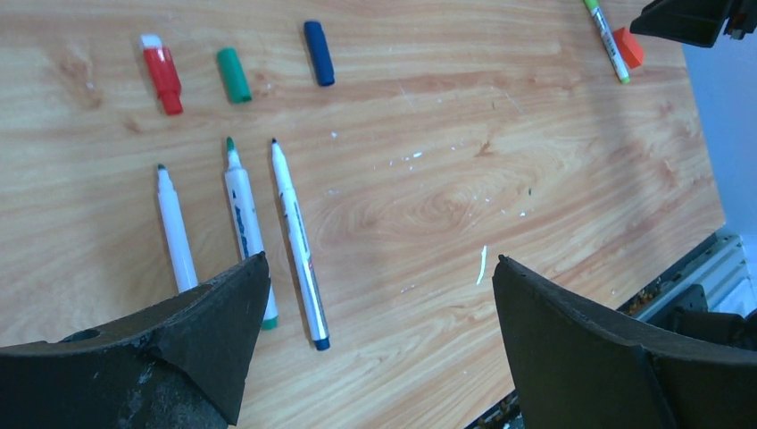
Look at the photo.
the blue pen cap at [313, 30] range from camera:
25 centimeters
the green cap at [229, 66] separation from fingertips:
16 centimeters
fingers to the red cap at [169, 97] forward along the gripper's axis:
10 centimeters
the blue pen cap at [313, 30] L-R distance from jaws:
5 centimeters to the left
